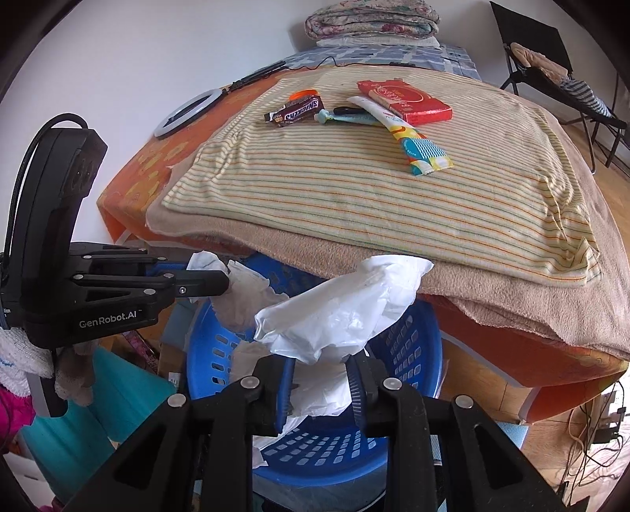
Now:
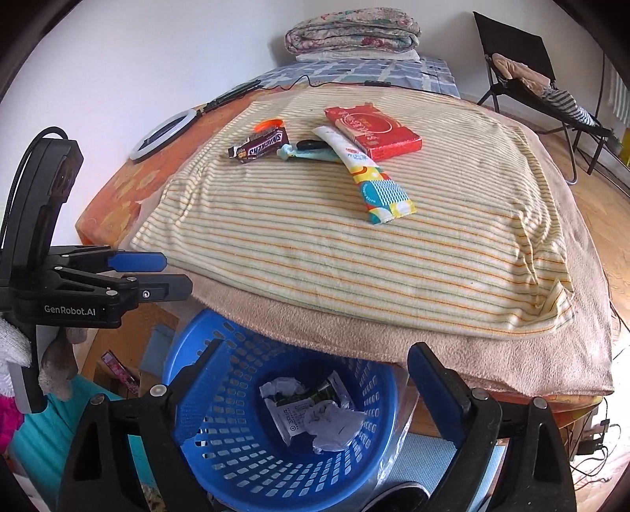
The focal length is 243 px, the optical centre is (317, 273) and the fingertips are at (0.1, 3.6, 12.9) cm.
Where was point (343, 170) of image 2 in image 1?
[381, 131]
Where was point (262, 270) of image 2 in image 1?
[308, 213]
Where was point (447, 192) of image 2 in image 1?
[478, 155]
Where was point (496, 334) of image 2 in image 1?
[536, 277]
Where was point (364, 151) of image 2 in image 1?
[399, 115]
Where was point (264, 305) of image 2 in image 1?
[311, 244]
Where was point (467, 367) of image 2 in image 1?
[513, 306]
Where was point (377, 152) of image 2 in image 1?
[411, 117]
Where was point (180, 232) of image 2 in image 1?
[217, 187]
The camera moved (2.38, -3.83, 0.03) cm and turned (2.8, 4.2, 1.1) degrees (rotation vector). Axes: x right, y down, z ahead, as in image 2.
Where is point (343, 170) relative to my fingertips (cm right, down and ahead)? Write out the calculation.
In image 1: (381, 131)
Lens distortion: too large to triangulate
Estimated depth ≈ 25.2 cm
Right of the camera ≈ 3.0 cm
Down from the camera ≈ -11.4 cm
Offset = (right, down, depth) − fingertips = (3.0, -11.4, 25.2) − (0.1, 3.6, 12.9) = (2.9, -15.0, 12.3) cm
Would the fingertips close on that exact spot? no
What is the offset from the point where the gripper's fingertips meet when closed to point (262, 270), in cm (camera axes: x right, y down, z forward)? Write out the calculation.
In image 1: (308, 213)
Lens distortion: small
With the camera's turn undone = (308, 213) rotated by (-2.8, -4.2, -1.1) degrees = (289, 226)
Parallax in y = 226 − 270 = -44 px
Pixels from centre = 226 − 273 = -47 px
Depth = (focal length × move down − pixels from centre × move ahead) ÷ parallax = (243 × (-3.83) − (-47) × 0.03) ÷ (-44) = (-930.69 − (-1.41)) ÷ (-44) = -929.28 ÷ (-44) = 21.1 cm
Right of the camera = (x − centre x) × depth ÷ focal length = (262 − 317) × 21.1 ÷ 243 = -4.8 cm
Down from the camera = (y − centre y) × depth ÷ focal length = (270 − 273) × 21.1 ÷ 243 = -0.3 cm
Offset = (right, down, depth) − fingertips = (-4.8, -0.3, 21.1) − (0.1, 3.6, 12.9) = (-4.9, -3.9, 8.2) cm
Would the fingertips close on that exact spot? no
